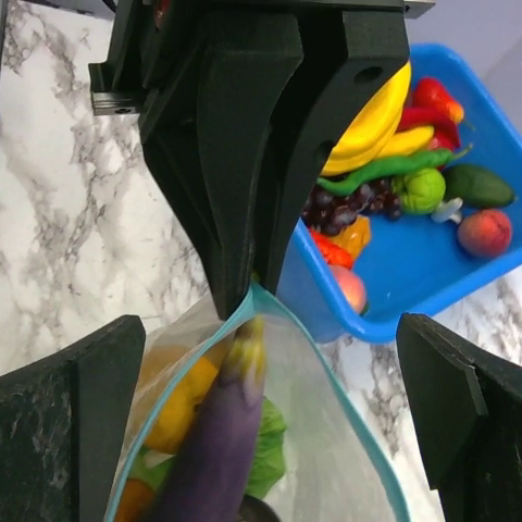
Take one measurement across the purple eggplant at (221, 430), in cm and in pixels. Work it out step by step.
Physical span ~ 3.4 cm
Edge pixels: (195, 417), (255, 448)
Span in pixels = sqrt((255 - 195)**2 + (448 - 417)**2) = 68 px
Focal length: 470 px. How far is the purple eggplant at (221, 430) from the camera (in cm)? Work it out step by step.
Depth = focal length * physical span / span in pixels = 470 * 3.4 / 68 = 23.5 cm
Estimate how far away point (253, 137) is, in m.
0.129
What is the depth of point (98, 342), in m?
0.114
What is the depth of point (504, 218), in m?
0.607
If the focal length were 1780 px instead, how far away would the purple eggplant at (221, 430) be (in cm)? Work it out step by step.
Depth = focal length * physical span / span in pixels = 1780 * 3.4 / 68 = 89.0 cm
